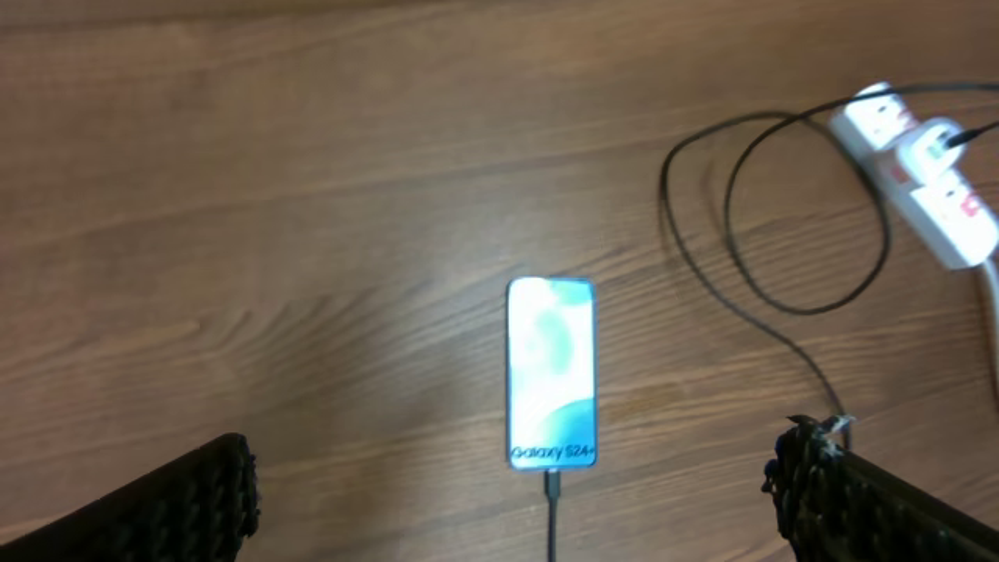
* **viewer distance to the phone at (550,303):** 438 mm
* **the phone left-right offset relative to the gripper:** 42 mm right
